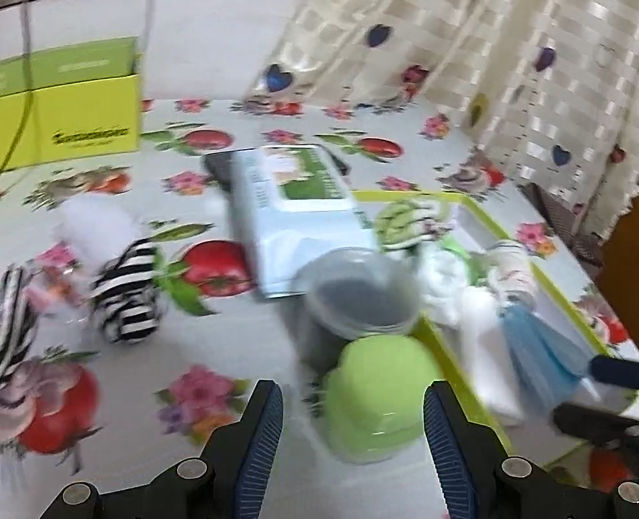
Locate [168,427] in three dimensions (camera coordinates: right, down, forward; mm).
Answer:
(-86, 92, 200)

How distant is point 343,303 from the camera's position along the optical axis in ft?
0.73

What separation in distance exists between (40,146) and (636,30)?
1.02 metres

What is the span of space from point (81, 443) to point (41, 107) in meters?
0.37

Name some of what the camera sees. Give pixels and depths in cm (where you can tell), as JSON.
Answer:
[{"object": "lime box", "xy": [47, 126], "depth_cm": 36.7}, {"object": "green-lidded jar", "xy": [385, 400], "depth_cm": 17.2}, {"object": "clear lidded container", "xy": [353, 295]}]

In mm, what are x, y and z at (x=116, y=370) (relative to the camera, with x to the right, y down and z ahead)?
(-128, 66, 219)

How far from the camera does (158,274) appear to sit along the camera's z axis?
0.954 feet

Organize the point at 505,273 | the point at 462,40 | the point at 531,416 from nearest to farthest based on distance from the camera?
1. the point at 531,416
2. the point at 505,273
3. the point at 462,40

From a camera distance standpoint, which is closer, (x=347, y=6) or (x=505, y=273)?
(x=505, y=273)

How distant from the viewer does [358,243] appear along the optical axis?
279 mm

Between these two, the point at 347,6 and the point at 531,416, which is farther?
the point at 347,6

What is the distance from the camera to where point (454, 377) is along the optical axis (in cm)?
22.9

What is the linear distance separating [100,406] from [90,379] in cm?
2.1

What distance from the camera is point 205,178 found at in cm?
41.1

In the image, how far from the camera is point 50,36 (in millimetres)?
442

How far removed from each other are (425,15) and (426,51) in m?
0.07

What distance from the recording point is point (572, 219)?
0.73 meters

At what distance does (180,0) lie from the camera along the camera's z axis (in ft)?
1.58
